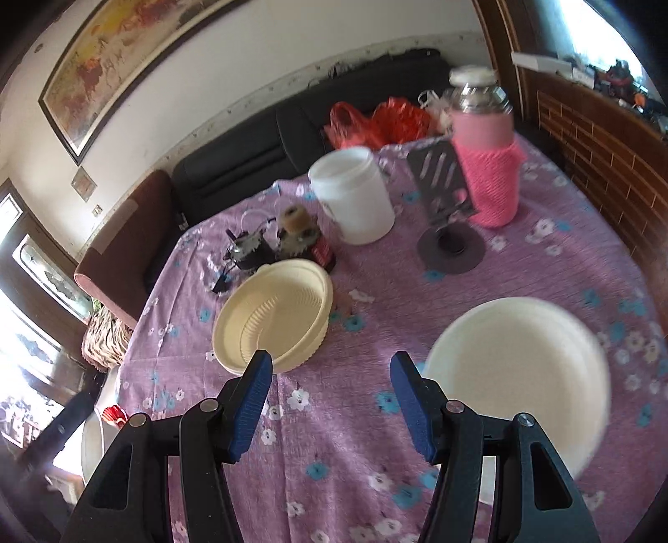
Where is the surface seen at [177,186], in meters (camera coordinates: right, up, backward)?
(-0.982, 0.655, -1.346)

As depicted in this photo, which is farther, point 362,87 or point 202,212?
point 202,212

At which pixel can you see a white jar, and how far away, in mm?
(355, 196), 279 mm

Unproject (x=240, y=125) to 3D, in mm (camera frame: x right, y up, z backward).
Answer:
(-515, 941, -1199)

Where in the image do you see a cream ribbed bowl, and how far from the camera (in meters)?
[276, 318], 0.316 meters

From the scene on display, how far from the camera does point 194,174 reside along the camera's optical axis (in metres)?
1.305

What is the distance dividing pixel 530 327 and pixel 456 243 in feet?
0.476

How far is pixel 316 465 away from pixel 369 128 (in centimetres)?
102.2

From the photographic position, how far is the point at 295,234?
0.318 m

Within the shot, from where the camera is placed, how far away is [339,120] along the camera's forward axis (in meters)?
0.823

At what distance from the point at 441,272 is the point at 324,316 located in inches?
5.48

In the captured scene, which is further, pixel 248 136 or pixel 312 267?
pixel 248 136

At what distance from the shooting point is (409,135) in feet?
2.836

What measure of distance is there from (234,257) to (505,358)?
1.154 feet

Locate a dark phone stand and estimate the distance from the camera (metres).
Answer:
(447, 209), 0.233 metres

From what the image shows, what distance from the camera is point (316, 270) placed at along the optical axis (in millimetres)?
268

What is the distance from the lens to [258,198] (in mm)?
557

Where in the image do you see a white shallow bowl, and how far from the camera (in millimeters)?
(522, 376), 159 millimeters

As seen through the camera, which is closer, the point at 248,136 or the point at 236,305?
the point at 236,305

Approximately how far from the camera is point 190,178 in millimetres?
1320

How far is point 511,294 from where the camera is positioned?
212mm

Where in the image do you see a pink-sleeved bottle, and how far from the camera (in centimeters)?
(489, 158), 19.4 centimeters
